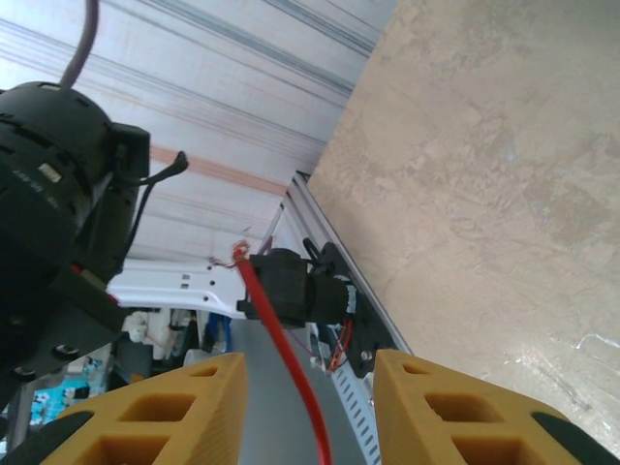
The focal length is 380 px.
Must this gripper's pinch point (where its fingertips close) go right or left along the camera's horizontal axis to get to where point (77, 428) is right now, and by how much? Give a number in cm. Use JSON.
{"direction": "left", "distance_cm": 3.7}

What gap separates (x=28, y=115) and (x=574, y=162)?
0.353m

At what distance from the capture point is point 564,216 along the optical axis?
11.66 inches

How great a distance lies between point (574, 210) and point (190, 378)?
31.7 cm

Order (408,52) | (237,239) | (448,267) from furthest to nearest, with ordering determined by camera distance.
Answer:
(237,239) → (408,52) → (448,267)

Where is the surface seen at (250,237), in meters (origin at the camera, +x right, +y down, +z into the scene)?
(-0.121, 0.016, 0.809)

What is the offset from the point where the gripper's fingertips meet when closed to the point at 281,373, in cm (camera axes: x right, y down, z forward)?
(-4.5, 20.5, 54.2)

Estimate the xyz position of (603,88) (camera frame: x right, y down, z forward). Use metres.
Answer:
(0.227, -0.109, 0.292)

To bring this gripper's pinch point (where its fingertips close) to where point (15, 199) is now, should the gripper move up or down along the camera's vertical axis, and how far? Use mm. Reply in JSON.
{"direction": "up", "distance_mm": 41}

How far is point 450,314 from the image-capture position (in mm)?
370

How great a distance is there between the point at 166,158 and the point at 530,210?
0.562 m

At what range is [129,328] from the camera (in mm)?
1308

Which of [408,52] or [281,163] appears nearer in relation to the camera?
[408,52]

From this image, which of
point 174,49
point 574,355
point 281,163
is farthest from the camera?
point 281,163

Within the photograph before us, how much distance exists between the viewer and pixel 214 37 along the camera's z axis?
0.578 meters

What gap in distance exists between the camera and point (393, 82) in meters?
0.530

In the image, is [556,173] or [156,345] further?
[156,345]

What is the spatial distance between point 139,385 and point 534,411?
0.071 meters

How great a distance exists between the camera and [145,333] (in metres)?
1.328

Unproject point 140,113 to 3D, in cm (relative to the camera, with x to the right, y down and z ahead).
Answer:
(-26.7, -18.6, 60.8)

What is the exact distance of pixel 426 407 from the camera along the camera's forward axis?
2.58 inches

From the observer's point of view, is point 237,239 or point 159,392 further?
point 237,239

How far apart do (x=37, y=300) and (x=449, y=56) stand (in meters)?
0.477

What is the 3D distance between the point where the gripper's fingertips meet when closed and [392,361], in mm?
21

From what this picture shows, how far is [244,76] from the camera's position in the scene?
24.47 inches

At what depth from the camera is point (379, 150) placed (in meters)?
0.527

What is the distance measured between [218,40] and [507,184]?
0.468m
